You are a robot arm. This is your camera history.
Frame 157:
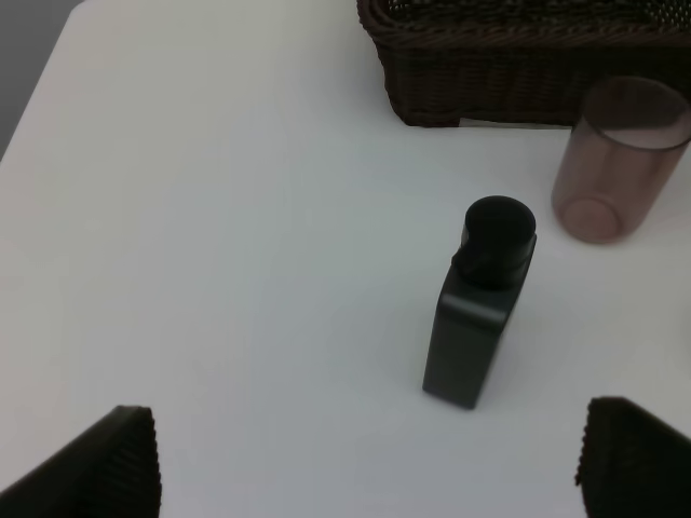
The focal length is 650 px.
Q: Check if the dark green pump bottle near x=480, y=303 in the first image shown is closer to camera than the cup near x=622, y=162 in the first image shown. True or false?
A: True.
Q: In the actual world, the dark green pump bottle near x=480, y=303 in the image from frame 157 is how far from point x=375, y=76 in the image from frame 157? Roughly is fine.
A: Around 31 centimetres.
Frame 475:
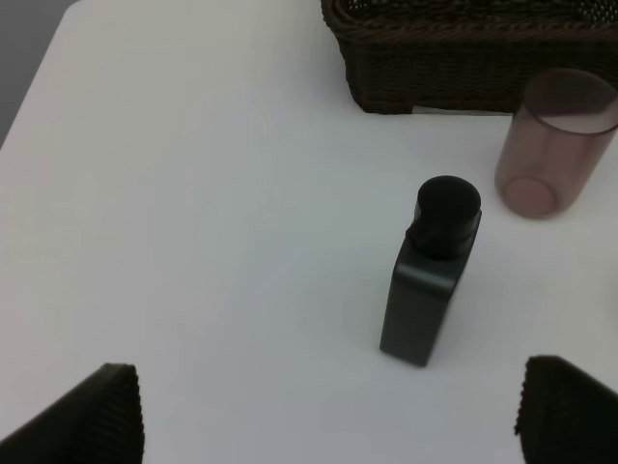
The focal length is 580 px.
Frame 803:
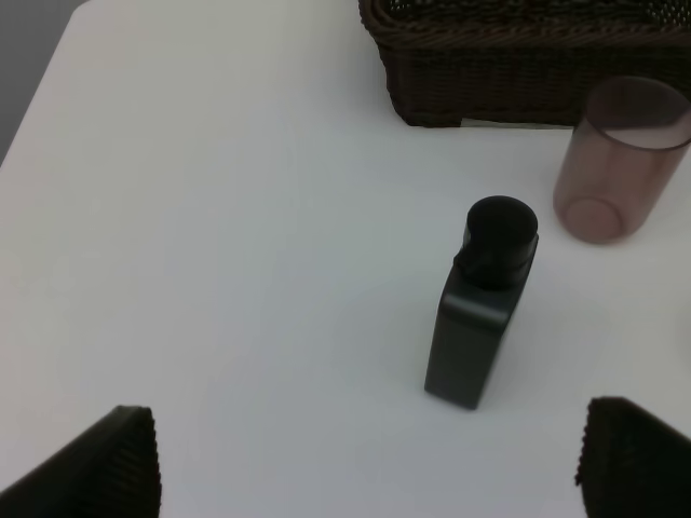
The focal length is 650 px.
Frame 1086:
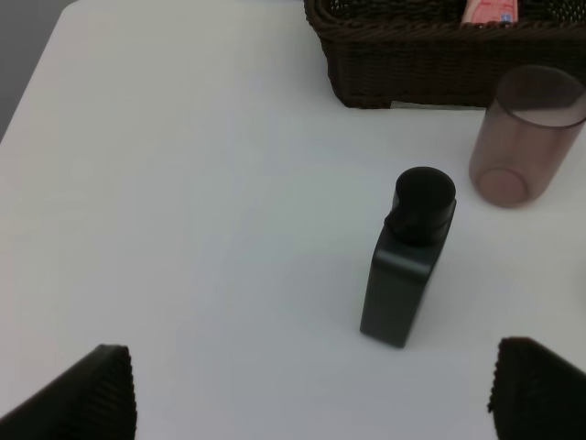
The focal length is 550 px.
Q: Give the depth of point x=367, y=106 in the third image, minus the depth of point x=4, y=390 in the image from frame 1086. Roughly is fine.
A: 15 centimetres.
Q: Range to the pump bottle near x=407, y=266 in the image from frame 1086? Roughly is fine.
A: Around 31 centimetres.
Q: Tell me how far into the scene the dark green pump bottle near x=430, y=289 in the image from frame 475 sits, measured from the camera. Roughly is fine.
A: Around 30 centimetres.
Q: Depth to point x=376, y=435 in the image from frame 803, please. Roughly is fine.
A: Around 37 centimetres.
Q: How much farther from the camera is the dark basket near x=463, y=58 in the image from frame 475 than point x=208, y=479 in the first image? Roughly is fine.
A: 9 centimetres.
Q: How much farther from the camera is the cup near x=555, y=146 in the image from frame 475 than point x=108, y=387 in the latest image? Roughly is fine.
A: 27 centimetres.
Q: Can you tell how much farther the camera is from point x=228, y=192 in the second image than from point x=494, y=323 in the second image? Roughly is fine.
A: Around 6 centimetres.
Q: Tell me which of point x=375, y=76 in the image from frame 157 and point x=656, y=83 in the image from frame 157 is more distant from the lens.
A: Point x=375, y=76 in the image from frame 157.
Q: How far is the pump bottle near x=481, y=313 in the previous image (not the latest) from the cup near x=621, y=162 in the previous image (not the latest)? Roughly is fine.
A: Around 15 centimetres.
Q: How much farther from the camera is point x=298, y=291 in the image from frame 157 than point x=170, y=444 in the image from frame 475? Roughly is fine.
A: 7 centimetres.
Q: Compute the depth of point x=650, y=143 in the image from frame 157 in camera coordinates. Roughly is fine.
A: Around 41 centimetres.
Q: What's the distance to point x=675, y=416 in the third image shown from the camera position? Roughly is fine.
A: Around 38 centimetres.
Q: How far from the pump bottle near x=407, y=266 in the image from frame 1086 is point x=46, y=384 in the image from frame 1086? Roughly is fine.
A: Around 26 centimetres.
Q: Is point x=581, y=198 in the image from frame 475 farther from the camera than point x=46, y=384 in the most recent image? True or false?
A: True.
